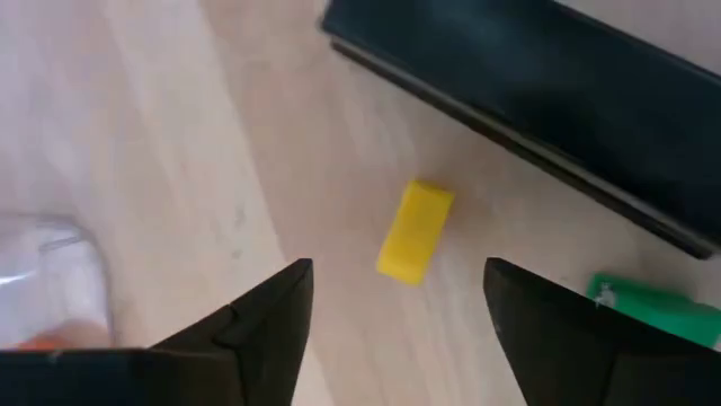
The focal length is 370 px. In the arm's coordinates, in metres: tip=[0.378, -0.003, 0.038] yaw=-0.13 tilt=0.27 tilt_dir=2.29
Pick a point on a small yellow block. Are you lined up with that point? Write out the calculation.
Small yellow block: pixel (414, 235)
Spot straight below the gripper: (406, 246)
Error right in the picture: about 0.002 m
Error up in the picture: about 0.004 m
Picture right, in the arm's axes = (cos(yaw), sin(yaw)) = (cos(-0.13), sin(-0.13)) = (0.992, -0.130)
Picture up, in the arm's axes = (-sin(yaw), cos(yaw)) = (0.130, 0.992)
Move = error right * picture right + error up * picture up = 0.002 * (0.992, -0.130) + 0.004 * (0.130, 0.992) = (0.003, 0.004) m
Target = tip + move = (0.378, -0.003) + (0.003, 0.004) = (0.381, 0.001) m
Length of the move = sqrt(0.003^2 + 0.004^2) = 0.005 m
Lined up (within 0.02 m)? 0.005 < 0.02, so yes
